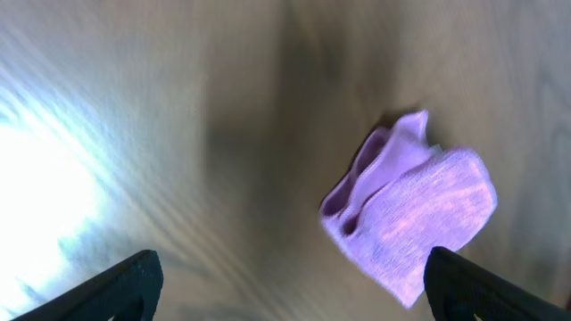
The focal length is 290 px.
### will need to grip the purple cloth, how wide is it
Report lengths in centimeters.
About 12.7 cm

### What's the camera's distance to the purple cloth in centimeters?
About 24.3 cm

